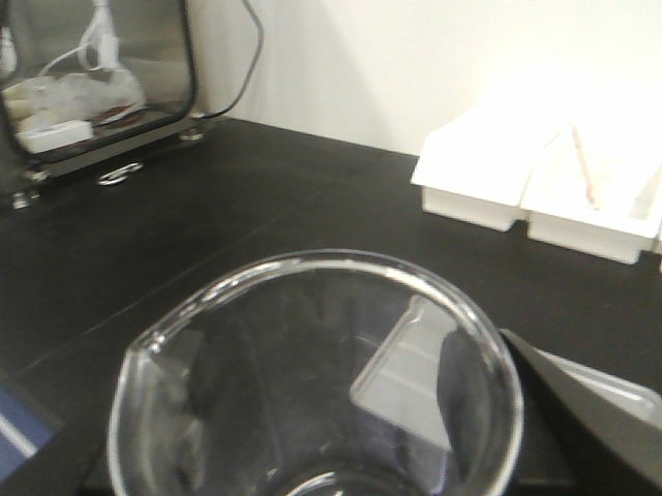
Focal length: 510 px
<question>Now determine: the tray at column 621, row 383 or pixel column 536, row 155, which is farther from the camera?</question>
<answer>Pixel column 536, row 155</answer>
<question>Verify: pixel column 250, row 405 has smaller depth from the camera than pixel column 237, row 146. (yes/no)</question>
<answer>Yes</answer>
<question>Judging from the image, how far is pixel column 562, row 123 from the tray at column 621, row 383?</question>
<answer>476 mm</answer>
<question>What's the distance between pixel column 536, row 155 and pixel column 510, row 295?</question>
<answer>207 mm</answer>
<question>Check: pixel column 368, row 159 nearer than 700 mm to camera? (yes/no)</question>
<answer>No</answer>
